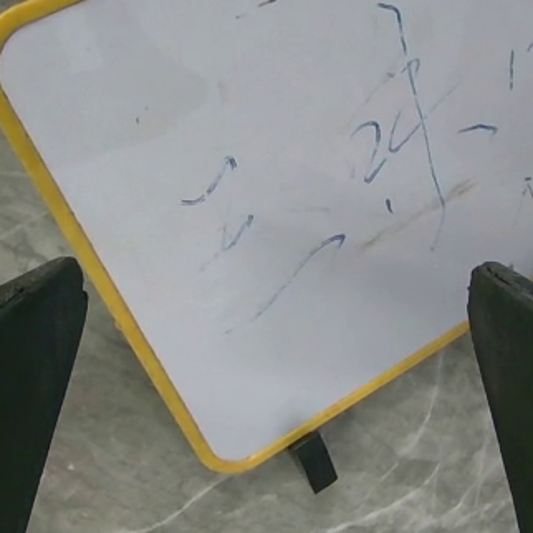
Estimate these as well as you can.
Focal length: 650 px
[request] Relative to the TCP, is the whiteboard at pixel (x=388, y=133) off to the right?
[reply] yes
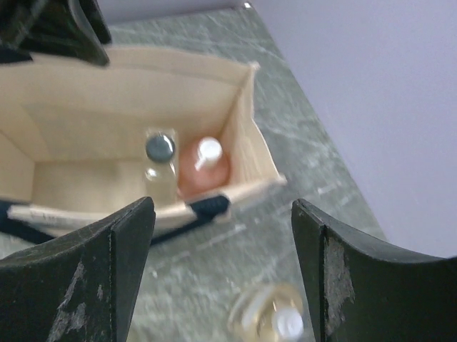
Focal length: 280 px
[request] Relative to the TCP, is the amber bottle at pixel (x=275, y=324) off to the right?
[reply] yes
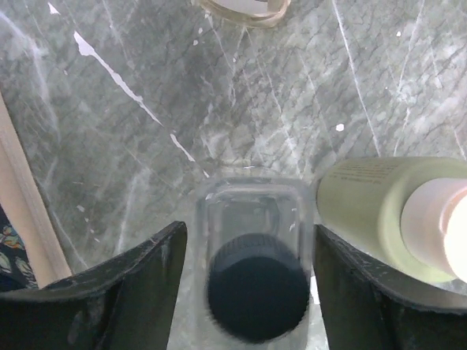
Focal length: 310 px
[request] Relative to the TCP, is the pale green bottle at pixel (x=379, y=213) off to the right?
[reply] yes
